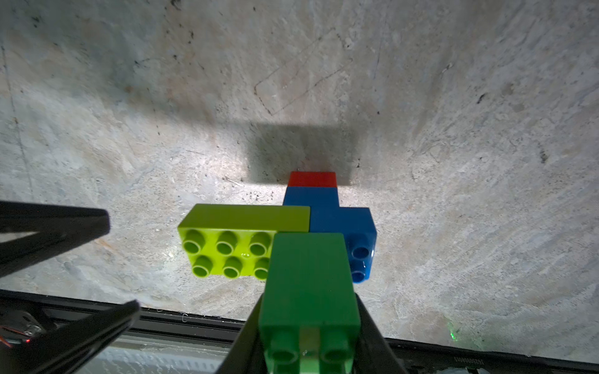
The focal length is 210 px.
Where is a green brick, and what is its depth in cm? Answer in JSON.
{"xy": [227, 234], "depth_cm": 10.1}
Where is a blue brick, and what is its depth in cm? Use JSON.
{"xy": [304, 196], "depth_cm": 12.3}
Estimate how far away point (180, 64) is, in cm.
11.9
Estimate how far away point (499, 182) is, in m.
0.146
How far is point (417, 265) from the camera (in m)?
0.187
